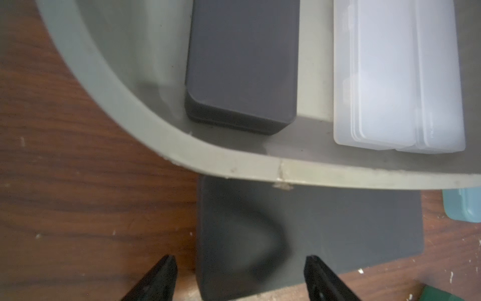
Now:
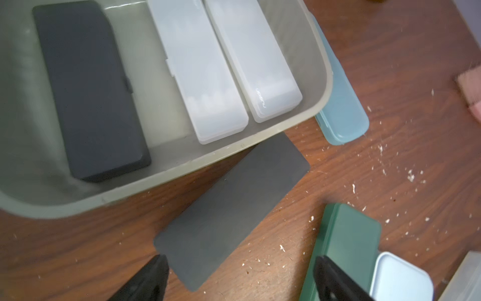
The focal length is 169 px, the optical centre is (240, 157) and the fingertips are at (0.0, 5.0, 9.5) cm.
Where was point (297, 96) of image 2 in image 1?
[461, 143]
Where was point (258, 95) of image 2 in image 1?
[430, 119]
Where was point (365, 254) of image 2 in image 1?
out of view
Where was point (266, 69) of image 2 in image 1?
[444, 92]
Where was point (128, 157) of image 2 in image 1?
[274, 111]
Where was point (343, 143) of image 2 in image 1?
[460, 220]
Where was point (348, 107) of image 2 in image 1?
out of view
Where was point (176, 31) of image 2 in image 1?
out of view
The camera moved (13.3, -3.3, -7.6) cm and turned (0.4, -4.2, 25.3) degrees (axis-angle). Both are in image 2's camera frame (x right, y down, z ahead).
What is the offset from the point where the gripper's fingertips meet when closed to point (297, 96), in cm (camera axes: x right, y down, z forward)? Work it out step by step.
Match in image 1: (461, 143)
Lens distortion: small
Corrected for the turn = (461, 143) rotated by (-0.4, 4.2, -25.3) degrees = (466, 37)
Parallax in x = 466 − 297 = 169 px
Pixels from centre = 466 − 240 = 226 px
Depth = (focal length × move right − pixels from centre × move ahead) ÷ parallax = (169 × 13.3 − 226 × (-7.6)) ÷ 169 = (2247.7 − (-1717.6)) ÷ 169 = 3965.3 ÷ 169 = 23.5 cm
Right of the camera ≈ 8.0 cm
Down from the camera ≈ -8.0 cm
Offset = (right, down, depth) − fingertips = (8.0, -8.0, 23.5) − (0.0, 5.0, 9.5) = (8.0, -13.0, 14.0) cm
Between the fingers? no
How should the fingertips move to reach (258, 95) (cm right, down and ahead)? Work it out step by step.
Match in image 1: (430, 119)
Lens distortion: small
Corrected for the turn = (430, 119) rotated by (-0.4, 4.2, -25.3) degrees = (421, 30)
Parallax in x = 421 − 258 = 163 px
Pixels from centre = 421 − 240 = 181 px
Depth = (focal length × move right − pixels from centre × move ahead) ÷ parallax = (169 × 13.3 − 181 × (-7.6)) ÷ 163 = (2247.7 − (-1375.6)) ÷ 163 = 3623.3 ÷ 163 = 22.2 cm
Right of the camera ≈ 2.5 cm
Down from the camera ≈ -7.7 cm
Offset = (right, down, depth) − fingertips = (2.5, -7.7, 22.2) − (0.0, 5.0, 9.5) = (2.5, -12.7, 12.7) cm
Between the fingers? no
